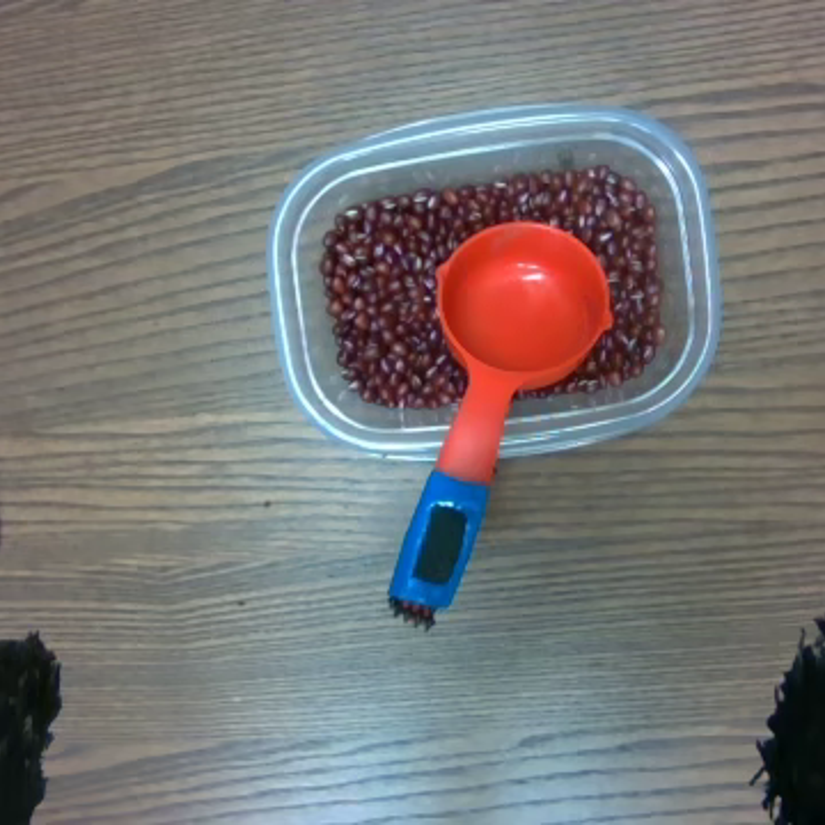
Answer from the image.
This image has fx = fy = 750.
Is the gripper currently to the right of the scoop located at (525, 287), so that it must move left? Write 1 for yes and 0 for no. 0
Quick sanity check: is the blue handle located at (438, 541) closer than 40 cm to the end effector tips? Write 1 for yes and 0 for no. 1
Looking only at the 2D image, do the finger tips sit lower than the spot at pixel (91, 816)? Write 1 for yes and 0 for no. 0.
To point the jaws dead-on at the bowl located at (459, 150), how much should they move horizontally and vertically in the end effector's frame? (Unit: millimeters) It's 11 mm right and 45 mm up in the gripper's frame.
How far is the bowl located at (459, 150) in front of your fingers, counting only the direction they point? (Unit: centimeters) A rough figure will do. It's 21 cm.
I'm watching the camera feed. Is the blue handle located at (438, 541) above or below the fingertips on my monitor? The blue handle located at (438, 541) appears above the fingertips in the photo.
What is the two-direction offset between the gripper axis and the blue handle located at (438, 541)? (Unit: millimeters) Go 4 mm right and 77 mm down.
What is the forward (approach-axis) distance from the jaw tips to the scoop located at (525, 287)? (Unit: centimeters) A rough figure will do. Still 21 cm.
